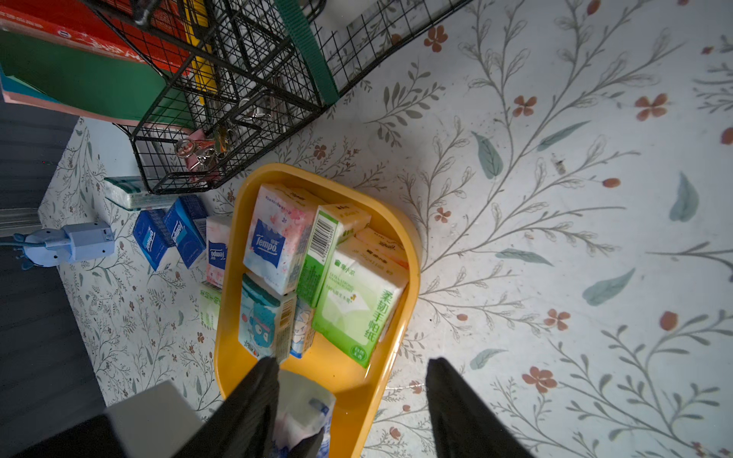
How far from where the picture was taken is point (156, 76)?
291 millimetres

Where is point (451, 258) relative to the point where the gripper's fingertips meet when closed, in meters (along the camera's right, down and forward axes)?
(0.080, -0.024, 0.120)

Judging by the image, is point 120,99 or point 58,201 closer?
point 120,99

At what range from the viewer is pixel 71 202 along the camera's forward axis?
55.6 centimetres

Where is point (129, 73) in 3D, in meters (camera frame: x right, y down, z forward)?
(-0.239, -0.149, 0.272)

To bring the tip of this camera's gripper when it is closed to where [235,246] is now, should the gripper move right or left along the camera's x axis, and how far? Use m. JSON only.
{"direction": "left", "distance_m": 0.107}

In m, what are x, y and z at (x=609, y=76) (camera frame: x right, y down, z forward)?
(0.158, -0.085, 0.159)

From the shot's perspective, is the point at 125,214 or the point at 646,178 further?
the point at 125,214

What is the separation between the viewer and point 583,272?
0.580ft

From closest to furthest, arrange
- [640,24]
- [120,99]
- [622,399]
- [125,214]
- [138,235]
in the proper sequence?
[640,24] → [622,399] → [120,99] → [138,235] → [125,214]

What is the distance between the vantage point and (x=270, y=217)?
0.213 meters

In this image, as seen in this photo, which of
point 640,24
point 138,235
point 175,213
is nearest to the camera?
point 640,24

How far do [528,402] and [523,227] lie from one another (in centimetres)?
13.0

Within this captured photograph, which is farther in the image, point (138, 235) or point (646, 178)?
point (138, 235)

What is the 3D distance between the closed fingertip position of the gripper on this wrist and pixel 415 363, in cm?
17.3

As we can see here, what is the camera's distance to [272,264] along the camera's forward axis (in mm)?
217

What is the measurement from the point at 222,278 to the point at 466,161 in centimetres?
28.9

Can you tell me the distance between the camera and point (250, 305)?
0.233 m

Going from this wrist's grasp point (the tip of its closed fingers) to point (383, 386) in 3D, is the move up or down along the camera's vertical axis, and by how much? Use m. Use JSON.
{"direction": "down", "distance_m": 0.051}

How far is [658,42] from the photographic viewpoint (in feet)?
0.486

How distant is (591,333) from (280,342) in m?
0.243

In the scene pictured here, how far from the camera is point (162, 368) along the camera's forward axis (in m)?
0.467

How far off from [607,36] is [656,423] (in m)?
0.234

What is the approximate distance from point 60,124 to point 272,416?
696mm

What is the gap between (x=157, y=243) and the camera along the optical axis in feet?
1.198

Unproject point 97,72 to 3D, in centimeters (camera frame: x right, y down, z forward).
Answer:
(-25.2, -13.8, 25.1)

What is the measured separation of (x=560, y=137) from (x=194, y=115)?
0.388 metres
